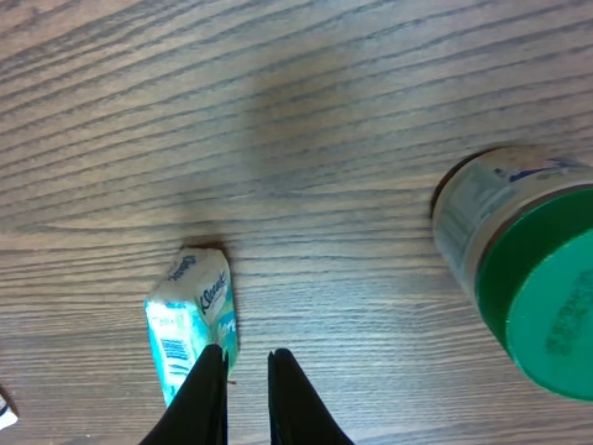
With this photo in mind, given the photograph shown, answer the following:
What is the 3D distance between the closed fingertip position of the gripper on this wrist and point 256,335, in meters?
0.144

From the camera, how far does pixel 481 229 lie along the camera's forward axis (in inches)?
5.89

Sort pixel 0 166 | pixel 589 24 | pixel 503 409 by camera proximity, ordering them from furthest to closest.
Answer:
pixel 503 409 > pixel 0 166 > pixel 589 24

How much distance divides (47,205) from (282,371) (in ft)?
0.610

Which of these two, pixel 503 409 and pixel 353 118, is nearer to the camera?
pixel 353 118

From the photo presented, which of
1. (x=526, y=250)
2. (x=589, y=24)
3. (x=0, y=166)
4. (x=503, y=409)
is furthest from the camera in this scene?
(x=503, y=409)

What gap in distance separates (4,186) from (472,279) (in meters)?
0.229

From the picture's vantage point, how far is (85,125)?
188 mm

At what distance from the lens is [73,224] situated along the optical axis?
208 mm

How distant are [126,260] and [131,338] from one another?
0.054 m

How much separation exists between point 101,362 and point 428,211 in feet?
0.706

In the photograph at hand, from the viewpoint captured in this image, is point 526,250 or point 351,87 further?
point 351,87

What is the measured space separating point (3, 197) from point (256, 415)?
201mm

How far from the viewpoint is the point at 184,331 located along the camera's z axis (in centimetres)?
16.9

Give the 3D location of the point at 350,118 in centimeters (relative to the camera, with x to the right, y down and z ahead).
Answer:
(2.4, -4.8, 18.5)

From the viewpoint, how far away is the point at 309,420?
0.062 metres

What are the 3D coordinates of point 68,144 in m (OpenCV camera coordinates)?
(-0.115, -0.040, 0.192)

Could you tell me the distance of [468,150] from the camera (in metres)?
0.190

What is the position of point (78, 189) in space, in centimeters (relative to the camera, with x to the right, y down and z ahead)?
(-11.5, -1.7, 20.1)

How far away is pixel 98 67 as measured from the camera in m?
0.178

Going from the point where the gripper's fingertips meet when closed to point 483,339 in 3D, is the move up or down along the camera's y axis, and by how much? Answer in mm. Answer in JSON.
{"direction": "down", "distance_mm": 30}

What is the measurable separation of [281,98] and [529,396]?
0.725ft

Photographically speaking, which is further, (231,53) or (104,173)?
(104,173)

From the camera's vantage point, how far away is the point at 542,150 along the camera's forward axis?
0.185 metres

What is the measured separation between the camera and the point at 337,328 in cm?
23.0

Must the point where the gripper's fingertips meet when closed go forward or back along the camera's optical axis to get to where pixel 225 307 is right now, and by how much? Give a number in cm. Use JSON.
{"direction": "forward", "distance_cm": 11.0}

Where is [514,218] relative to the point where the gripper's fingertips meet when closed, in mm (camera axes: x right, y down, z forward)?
(80, -36, 43)
